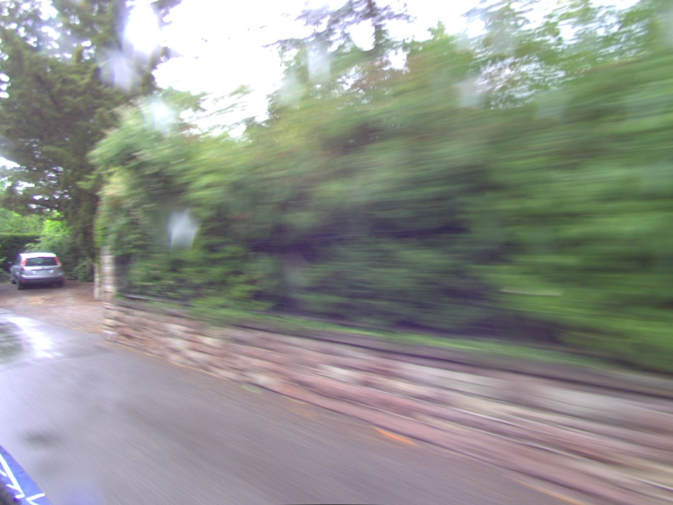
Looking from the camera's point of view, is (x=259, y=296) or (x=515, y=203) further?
(x=259, y=296)

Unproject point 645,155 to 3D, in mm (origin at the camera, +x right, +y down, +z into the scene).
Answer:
(1762, -537, 2398)

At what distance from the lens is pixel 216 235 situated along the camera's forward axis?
5.47 m

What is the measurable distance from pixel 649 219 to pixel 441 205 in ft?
4.09

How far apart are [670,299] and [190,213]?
4888mm

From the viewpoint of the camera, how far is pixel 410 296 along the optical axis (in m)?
3.26

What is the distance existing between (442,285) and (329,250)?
1.41m

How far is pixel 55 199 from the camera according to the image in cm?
1660

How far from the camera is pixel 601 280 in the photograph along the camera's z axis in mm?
2476

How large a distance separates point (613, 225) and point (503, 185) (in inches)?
28.2

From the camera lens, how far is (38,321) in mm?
10833

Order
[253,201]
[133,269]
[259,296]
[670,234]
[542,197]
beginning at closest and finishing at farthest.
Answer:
[670,234] < [542,197] < [253,201] < [259,296] < [133,269]

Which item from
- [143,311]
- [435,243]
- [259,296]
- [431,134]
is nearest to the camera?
[431,134]

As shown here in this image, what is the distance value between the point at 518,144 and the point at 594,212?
596 mm

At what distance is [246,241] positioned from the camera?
486cm

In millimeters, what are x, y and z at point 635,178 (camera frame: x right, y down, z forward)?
(1640, -396, 2307)

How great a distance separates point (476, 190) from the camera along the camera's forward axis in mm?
2909

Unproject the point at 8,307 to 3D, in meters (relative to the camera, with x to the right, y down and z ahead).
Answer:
(-11.20, 1.82, 14.29)

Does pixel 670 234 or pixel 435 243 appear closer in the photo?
pixel 670 234

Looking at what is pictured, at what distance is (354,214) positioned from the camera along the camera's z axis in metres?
3.64

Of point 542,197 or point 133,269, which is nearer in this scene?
point 542,197

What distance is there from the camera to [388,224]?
11.3 ft

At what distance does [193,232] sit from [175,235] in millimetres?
404
